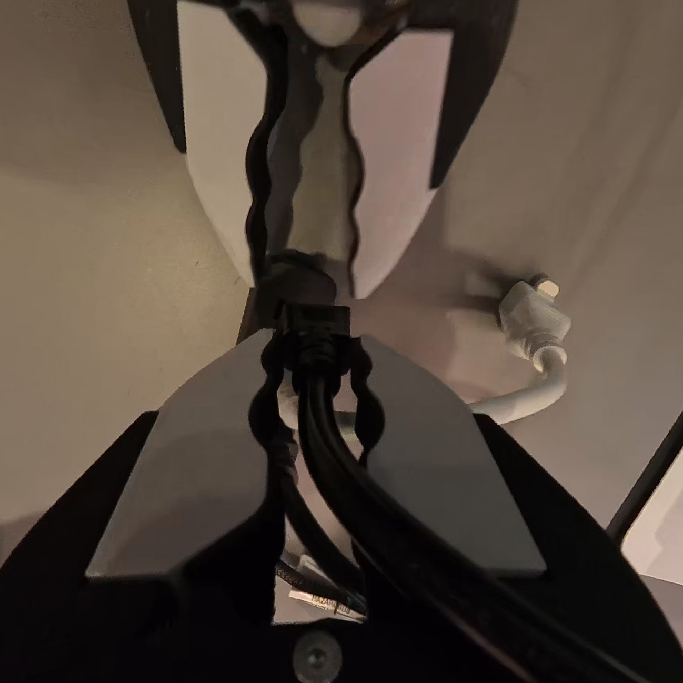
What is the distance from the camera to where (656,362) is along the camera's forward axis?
10.51 inches

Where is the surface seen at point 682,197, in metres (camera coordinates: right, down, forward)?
(0.182, -0.077, 0.241)

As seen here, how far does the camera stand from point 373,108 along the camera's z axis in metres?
0.127

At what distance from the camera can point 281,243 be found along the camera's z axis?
0.219 metres

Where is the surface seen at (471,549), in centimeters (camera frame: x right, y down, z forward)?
(2.0, 3.3, 6.6)

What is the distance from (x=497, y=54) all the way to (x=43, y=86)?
0.629 ft

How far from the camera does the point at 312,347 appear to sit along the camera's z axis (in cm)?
12.5

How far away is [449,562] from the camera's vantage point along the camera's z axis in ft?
0.208

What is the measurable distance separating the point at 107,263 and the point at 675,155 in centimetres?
29.8

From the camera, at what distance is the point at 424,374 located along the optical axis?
109mm

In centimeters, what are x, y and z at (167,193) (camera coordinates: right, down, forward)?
(-8.6, -7.1, 20.7)

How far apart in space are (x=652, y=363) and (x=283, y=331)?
243 millimetres

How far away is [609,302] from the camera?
25.2 cm

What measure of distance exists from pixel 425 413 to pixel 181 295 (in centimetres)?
16.7

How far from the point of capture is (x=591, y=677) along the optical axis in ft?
0.163

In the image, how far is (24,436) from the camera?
22.8 centimetres
